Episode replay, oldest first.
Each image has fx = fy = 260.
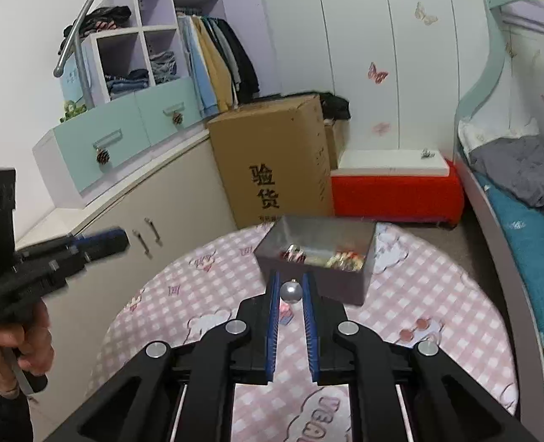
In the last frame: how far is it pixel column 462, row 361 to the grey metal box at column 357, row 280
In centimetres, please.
About 16.2 centimetres.
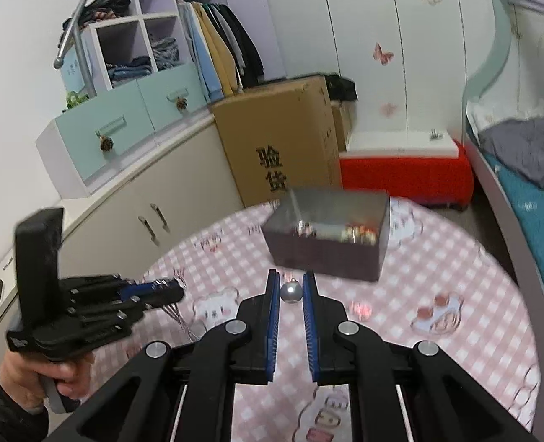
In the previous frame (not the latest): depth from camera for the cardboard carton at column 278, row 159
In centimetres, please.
About 104.6 centimetres.
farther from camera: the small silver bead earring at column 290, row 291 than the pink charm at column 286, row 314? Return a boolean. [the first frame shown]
False
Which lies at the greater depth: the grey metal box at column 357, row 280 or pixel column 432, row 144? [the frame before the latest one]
Pixel column 432, row 144.
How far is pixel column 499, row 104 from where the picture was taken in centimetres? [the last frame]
About 97.2 centimetres.
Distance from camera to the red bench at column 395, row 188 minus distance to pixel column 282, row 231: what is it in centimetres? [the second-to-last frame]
About 87.9 centimetres.
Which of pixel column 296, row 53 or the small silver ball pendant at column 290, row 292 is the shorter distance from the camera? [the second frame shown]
The small silver ball pendant at column 290, row 292.
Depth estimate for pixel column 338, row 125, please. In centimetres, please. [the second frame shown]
About 125.4 centimetres.
